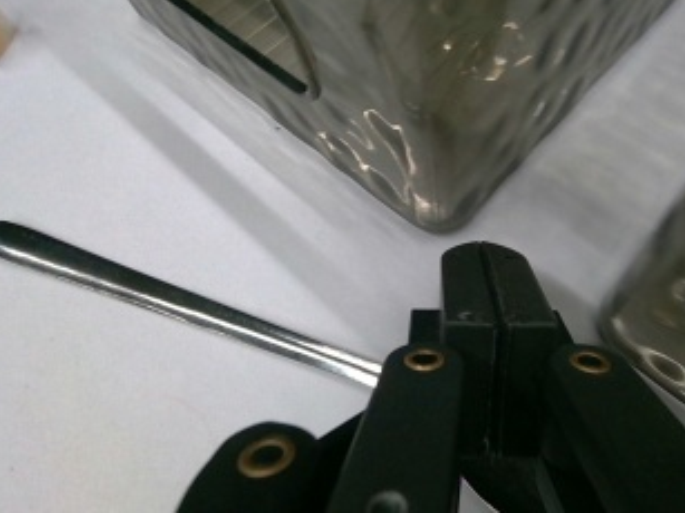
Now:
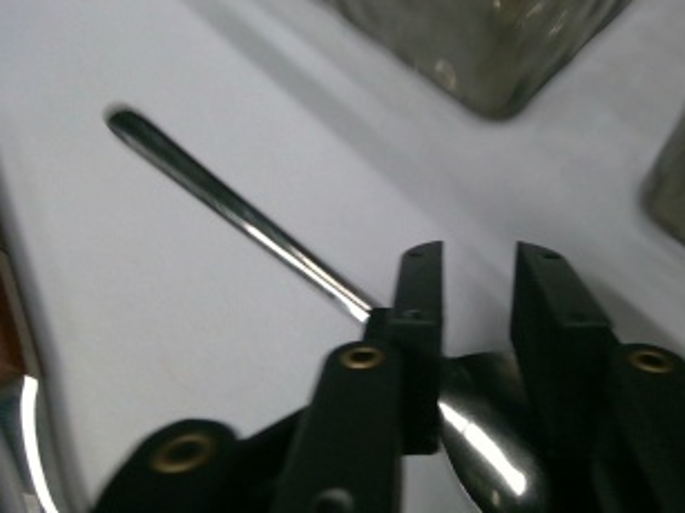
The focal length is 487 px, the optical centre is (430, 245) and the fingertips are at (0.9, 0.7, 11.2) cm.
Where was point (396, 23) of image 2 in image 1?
[329, 134]
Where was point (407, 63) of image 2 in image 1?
[344, 171]
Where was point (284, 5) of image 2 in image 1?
[208, 101]
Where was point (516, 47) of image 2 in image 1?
[460, 167]
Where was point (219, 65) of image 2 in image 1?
[131, 169]
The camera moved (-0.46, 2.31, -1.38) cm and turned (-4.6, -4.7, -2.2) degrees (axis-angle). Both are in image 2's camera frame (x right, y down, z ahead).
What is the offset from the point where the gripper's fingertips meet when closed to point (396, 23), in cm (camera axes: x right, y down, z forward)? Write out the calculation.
Same point in image 1: (329, 134)
Lens distortion: small
With the camera's turn undone = (329, 134) rotated by (4.6, 4.7, 2.2) degrees = (373, 91)
Shift in y = 91 - 23 = 68 px
Pixels from centre = 91 - 245 = -154 px
Depth = (focal length * move down - pixels from centre * move ahead) / shift = (487 * 2.31 - (-154) * (-1.38)) / 68 = (1124.97 - 212.52) / 68 = 912.45 / 68 = 13.4 cm
Right of the camera = (x - centre x) * depth / focal length = (396 - 430) * 13.4 / 487 = -0.9 cm
Down from the camera = (y - centre y) * depth / focal length = (23 - 245) * 13.4 / 487 = -6.1 cm
Offset = (right, down, depth) - fingertips = (-0.9, -6.1, 13.4) - (0.9, 0.7, 11.2) = (-1.8, -6.8, 2.2) cm
Between the fingers? no
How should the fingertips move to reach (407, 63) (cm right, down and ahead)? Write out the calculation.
Same point in image 1: (344, 171)
Lens distortion: small
With the camera's turn undone = (344, 171) rotated by (4.6, 4.7, 2.2) degrees = (387, 129)
Shift in y = 129 - 63 = 66 px
Pixels from centre = 129 - 245 = -116 px
Depth = (focal length * move down - pixels from centre * move ahead) / shift = (487 * 2.31 - (-116) * (-1.38)) / 66 = (1124.97 - 160.08) / 66 = 964.89 / 66 = 14.6 cm
Right of the camera = (x - centre x) * depth / focal length = (407 - 430) * 14.6 / 487 = -0.7 cm
Down from the camera = (y - centre y) * depth / focal length = (63 - 245) * 14.6 / 487 = -5.5 cm
Offset = (right, down, depth) - fingertips = (-0.7, -5.5, 14.6) - (0.9, 0.7, 11.2) = (-1.6, -6.2, 3.4) cm
Between the fingers? no
